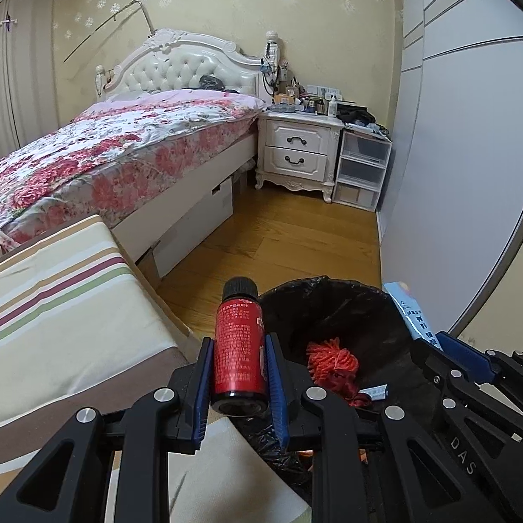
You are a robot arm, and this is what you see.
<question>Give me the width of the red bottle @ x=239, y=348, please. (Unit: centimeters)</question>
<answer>2.2cm</answer>
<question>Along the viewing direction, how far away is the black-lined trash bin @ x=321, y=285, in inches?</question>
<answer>12.5in</answer>
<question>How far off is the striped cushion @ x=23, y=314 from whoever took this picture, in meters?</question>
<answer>0.190m</answer>
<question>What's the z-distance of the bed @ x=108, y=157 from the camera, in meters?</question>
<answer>0.615m</answer>
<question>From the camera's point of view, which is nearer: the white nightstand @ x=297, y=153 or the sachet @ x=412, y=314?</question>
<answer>The sachet</answer>
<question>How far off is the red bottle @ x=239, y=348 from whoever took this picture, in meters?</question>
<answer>0.106m</answer>
